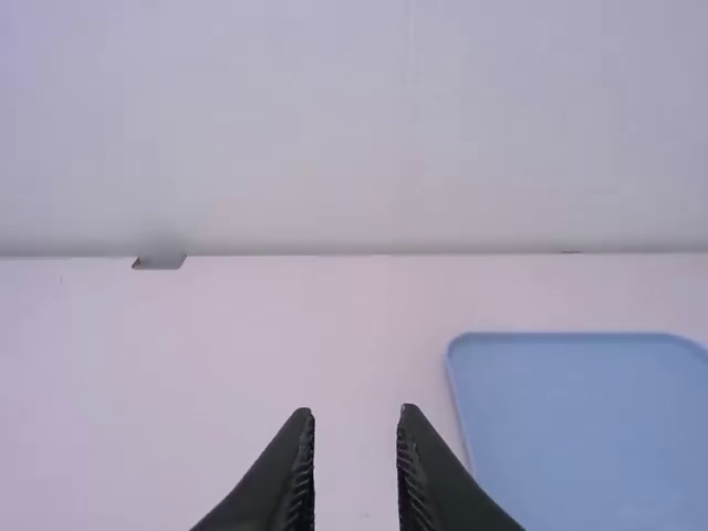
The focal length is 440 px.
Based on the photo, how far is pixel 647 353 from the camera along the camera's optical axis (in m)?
0.43

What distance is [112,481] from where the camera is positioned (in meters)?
0.32

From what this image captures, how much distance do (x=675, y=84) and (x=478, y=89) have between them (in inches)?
9.18

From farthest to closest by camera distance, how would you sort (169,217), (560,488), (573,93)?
(169,217)
(573,93)
(560,488)

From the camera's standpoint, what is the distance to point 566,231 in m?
0.61

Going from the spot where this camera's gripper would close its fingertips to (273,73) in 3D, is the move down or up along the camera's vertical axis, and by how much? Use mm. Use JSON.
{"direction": "up", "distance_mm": 258}

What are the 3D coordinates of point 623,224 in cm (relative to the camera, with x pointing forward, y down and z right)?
(60.3, -6.5, 37.5)

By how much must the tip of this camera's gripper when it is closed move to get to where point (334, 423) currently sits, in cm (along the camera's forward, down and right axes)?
(27.4, 9.5, -1.8)

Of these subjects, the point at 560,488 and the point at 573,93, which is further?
the point at 573,93

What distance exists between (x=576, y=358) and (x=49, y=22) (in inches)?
25.52

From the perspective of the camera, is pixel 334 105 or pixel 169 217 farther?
pixel 169 217

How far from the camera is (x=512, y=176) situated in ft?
1.84

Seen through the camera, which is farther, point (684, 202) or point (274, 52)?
point (684, 202)

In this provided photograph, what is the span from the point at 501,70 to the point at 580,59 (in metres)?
0.09

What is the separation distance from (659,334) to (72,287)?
0.67 m

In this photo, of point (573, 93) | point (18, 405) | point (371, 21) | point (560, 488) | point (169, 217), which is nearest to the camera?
point (560, 488)

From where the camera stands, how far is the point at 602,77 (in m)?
0.50

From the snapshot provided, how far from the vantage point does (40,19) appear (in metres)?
0.45

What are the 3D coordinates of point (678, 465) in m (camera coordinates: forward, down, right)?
(0.334, 0.152, 0.251)

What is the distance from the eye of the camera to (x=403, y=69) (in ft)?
1.61

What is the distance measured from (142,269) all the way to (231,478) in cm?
33.5

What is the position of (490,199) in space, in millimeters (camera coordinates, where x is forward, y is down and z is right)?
(578, -95, 180)

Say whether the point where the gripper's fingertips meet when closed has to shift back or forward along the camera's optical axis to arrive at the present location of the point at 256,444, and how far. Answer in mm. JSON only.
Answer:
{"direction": "forward", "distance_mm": 257}

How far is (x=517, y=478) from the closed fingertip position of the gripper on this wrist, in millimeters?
288

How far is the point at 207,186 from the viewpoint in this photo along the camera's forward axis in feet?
1.84

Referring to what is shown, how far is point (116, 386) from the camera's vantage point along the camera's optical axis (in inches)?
15.74

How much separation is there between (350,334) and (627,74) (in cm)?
43.8
